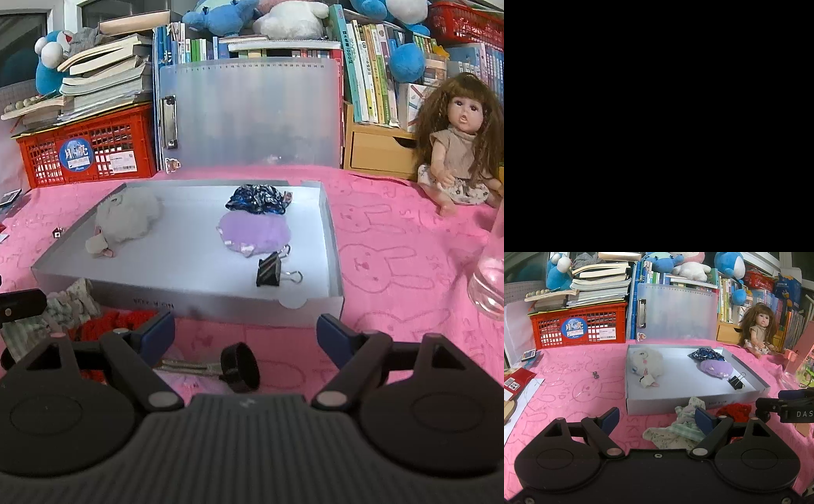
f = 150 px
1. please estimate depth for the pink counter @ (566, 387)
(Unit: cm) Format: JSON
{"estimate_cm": 25.9}
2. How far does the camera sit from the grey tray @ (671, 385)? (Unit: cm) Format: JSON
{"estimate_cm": 29.5}
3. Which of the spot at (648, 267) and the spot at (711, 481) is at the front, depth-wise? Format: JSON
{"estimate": "spot at (711, 481)"}
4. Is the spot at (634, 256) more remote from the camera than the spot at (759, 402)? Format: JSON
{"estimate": true}
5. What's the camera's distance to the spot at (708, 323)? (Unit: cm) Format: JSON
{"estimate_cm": 53.2}
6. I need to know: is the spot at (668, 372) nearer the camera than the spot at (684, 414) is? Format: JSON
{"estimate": false}
